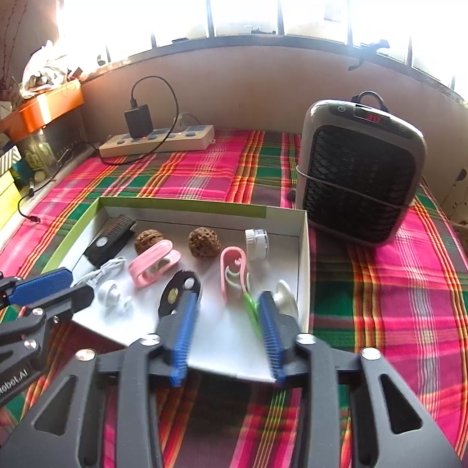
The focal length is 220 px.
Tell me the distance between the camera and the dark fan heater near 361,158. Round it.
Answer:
Roughly 14 cm.
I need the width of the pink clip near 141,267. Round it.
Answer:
Roughly 3 cm.
